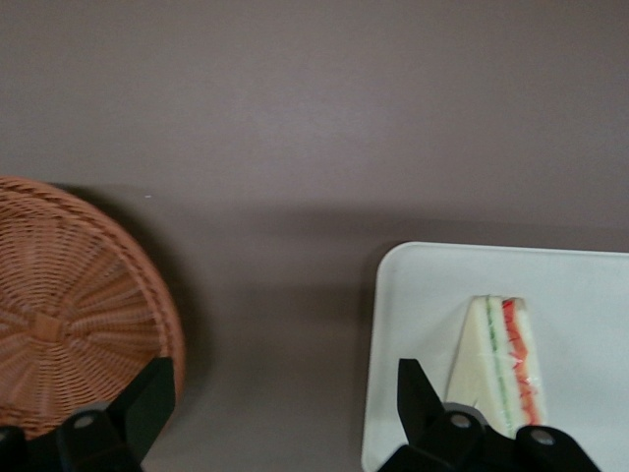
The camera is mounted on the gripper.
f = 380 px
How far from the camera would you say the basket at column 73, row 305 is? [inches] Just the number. 14.4
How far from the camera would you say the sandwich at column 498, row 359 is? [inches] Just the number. 13.0
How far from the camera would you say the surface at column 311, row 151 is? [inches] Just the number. 13.7
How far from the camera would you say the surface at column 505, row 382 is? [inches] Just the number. 12.5
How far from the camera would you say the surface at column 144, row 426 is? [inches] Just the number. 4.8
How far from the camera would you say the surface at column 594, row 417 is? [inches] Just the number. 15.2
